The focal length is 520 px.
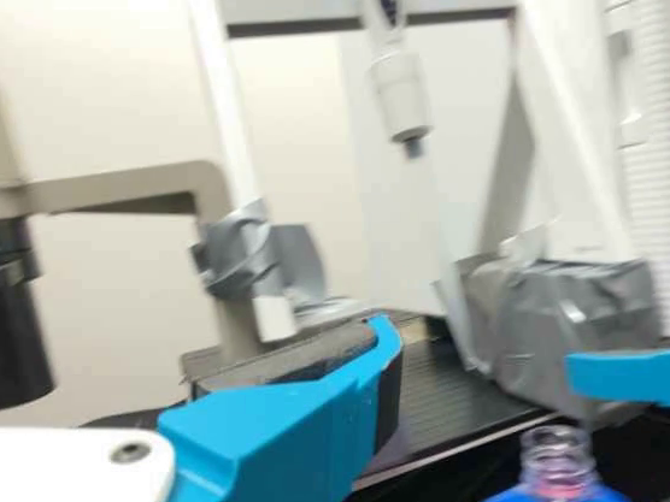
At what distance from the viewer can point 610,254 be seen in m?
0.414

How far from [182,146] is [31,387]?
2.692 feet

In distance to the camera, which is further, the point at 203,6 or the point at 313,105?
the point at 313,105

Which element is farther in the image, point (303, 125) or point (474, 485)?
point (303, 125)

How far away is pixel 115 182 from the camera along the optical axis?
321mm

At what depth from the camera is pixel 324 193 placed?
1.188m

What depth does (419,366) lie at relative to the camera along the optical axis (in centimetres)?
59.2

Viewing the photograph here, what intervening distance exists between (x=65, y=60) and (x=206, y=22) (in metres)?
0.774

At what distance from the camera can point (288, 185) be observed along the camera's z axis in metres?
1.159

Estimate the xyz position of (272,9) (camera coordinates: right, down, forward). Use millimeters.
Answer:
(-46, -178, 392)

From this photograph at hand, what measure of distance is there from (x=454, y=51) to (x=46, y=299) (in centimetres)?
89.0

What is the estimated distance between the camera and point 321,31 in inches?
16.23

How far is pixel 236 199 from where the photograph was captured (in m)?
0.343

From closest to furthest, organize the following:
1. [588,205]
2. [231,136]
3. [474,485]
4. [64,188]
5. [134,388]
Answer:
1. [64,188]
2. [231,136]
3. [588,205]
4. [474,485]
5. [134,388]

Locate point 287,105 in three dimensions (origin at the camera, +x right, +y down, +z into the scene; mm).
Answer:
(-104, -319, 1156)

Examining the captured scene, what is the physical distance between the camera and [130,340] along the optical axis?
3.547 feet

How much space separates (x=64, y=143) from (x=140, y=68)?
20.8 centimetres

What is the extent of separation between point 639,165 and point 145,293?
3.028ft

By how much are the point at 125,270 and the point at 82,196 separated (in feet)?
2.654

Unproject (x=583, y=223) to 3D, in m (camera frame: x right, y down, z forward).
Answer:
(0.199, -0.022, 0.430)

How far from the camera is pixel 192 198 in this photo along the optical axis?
0.339m

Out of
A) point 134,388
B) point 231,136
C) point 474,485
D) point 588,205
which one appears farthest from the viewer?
point 134,388

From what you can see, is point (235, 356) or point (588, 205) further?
point (588, 205)
